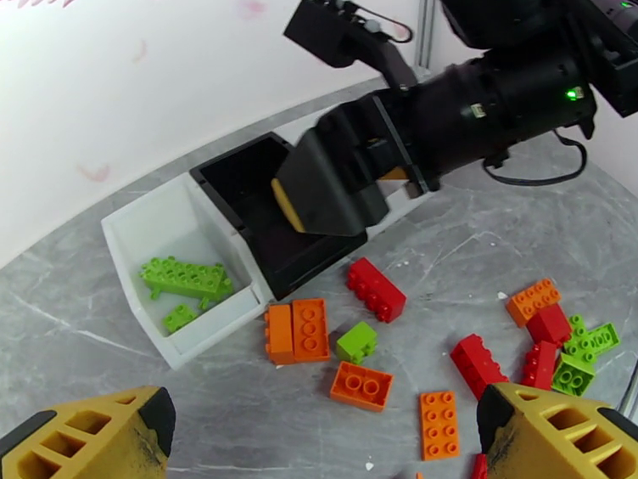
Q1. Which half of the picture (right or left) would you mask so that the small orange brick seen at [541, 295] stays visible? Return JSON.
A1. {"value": "left"}

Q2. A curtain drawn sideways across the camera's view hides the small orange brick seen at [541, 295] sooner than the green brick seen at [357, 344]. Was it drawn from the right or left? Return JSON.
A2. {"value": "right"}

